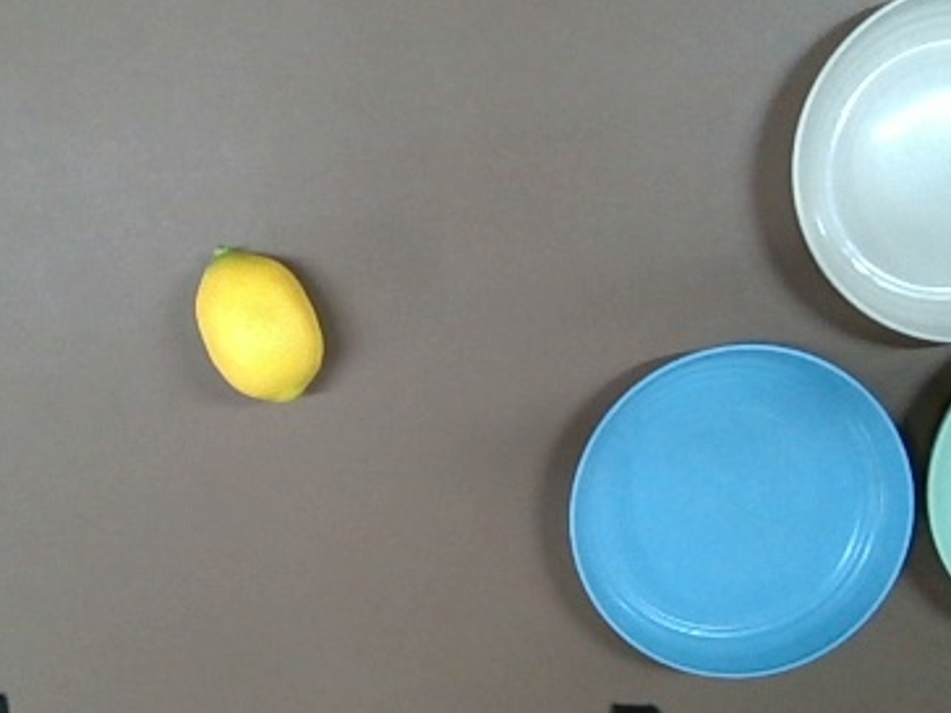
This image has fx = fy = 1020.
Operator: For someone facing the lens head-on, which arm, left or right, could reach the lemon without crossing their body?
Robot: right
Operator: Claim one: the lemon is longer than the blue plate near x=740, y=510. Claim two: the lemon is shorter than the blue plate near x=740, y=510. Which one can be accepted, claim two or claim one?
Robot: claim two
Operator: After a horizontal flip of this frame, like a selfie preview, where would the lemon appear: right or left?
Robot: right
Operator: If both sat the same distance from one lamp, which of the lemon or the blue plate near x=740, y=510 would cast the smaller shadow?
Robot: the lemon
